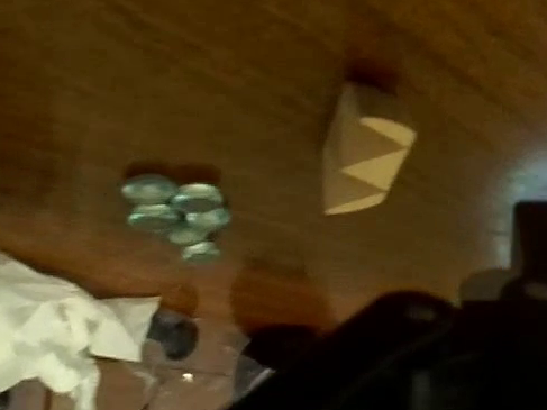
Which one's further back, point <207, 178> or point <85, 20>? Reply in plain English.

Depth comparison of point <207, 178> and point <85, 20>: the farther is point <207, 178>.

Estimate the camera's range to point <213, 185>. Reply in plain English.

Measured from the camera, point <213, 185> is 36.6cm away.

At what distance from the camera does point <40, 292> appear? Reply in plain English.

Measured from the camera, point <40, 292> is 42.1cm away.

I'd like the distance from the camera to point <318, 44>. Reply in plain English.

The photo places point <318, 44> at a depth of 28.2cm.

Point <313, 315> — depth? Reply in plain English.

The depth of point <313, 315> is 53.1cm.

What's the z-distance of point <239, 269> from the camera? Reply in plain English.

The camera sees point <239, 269> at a depth of 45.2cm.

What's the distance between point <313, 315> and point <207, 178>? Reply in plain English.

Measured in 3D, the distance from point <313, 315> to point <207, 178> is 19.5cm.

